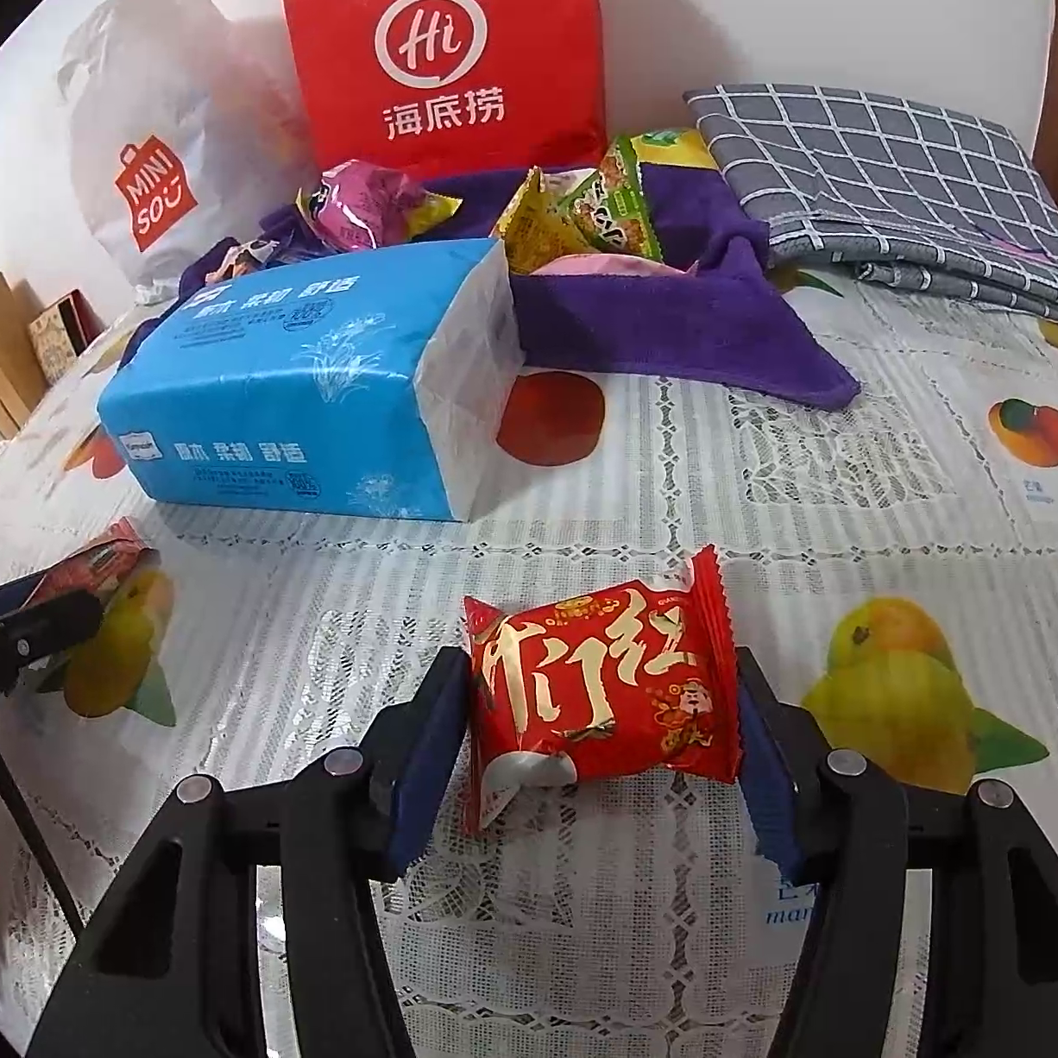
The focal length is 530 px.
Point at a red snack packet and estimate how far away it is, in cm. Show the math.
Location: (615, 682)
Edges: (471, 711), (735, 661)
Size in the image = √((735 − 471)² + (711 − 661)²) = 269 px
Actual size ≈ 5.6 cm
Depth = focal length × actual size / size in the image = 530 × 5.6 / 269 = 11.0 cm
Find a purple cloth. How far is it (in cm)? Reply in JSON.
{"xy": [721, 324], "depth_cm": 18.1}
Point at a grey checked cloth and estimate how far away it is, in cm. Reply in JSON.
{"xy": [912, 195], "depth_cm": 28.3}
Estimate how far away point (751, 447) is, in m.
0.173
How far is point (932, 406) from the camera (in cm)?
18.7
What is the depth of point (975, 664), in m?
0.117
